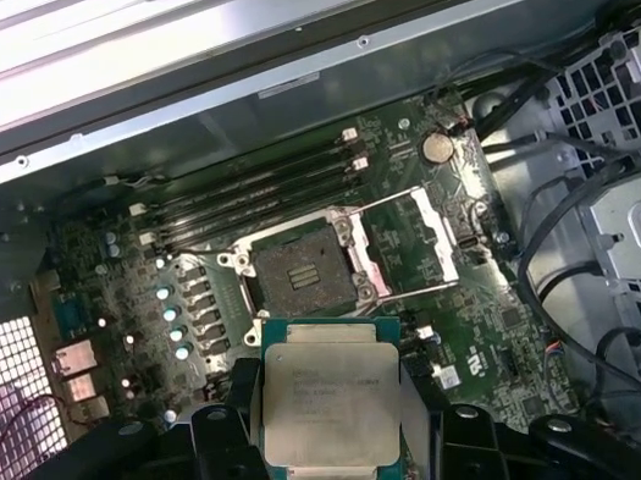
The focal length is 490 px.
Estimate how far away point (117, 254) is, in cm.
32.2
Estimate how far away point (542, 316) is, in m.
0.312
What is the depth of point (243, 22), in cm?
36.1
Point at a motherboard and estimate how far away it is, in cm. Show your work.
Position in the image: (365, 216)
Endpoints: (89, 381), (515, 248)
Size in pixels = sqrt((515 - 89)**2 + (381 - 248)**2) = 446 px
Real size ~ 28.7 cm
Depth = focal length * real size / size in pixels = 490 * 28.7 / 446 = 31.5 cm
